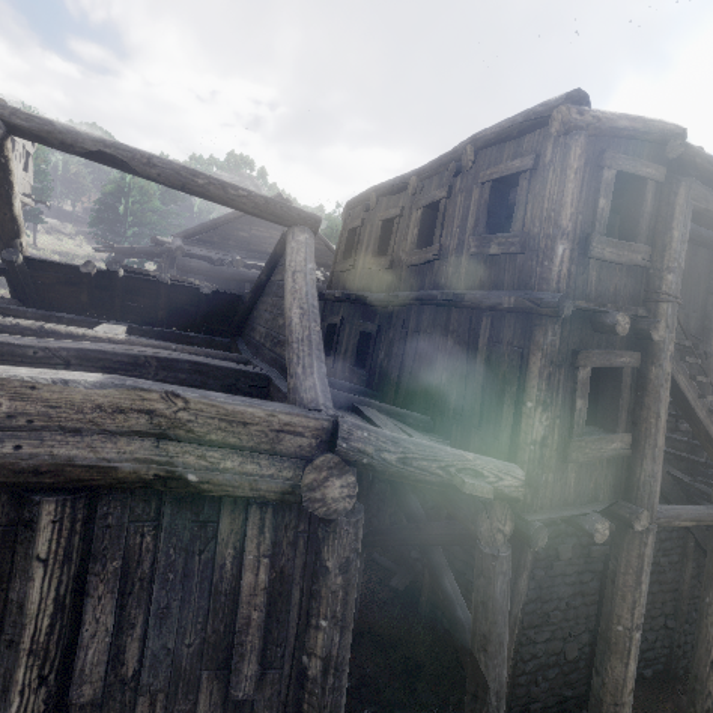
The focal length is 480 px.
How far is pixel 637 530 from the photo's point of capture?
264 inches

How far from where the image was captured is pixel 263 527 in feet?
15.1

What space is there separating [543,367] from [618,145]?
3460 millimetres

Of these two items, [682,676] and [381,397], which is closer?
[381,397]

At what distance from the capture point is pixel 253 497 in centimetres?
451

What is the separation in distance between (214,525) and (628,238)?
669 cm

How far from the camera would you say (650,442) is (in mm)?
6822

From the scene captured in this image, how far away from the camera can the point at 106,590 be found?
4.24 m

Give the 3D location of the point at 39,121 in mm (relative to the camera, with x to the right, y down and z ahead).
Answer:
(-4815, -3653, 7686)

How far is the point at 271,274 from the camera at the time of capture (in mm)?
9859

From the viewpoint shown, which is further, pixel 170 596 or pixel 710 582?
pixel 710 582

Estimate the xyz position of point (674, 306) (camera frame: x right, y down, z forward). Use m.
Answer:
(4.83, -0.77, 6.79)

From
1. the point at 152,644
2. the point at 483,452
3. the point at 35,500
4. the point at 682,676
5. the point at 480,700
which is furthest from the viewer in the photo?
the point at 682,676

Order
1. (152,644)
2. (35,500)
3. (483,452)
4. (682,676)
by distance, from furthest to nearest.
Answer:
(682,676) > (483,452) > (152,644) > (35,500)

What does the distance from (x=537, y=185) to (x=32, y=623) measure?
23.2ft

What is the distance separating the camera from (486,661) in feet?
18.2

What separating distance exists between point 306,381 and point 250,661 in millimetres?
2544

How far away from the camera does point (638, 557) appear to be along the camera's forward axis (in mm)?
6874

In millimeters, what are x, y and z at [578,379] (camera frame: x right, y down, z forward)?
(3066, 306, 6374)

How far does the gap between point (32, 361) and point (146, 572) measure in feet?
9.86

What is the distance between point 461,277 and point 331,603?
532 centimetres

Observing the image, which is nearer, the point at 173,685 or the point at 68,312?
the point at 173,685

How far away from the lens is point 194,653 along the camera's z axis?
4.55m
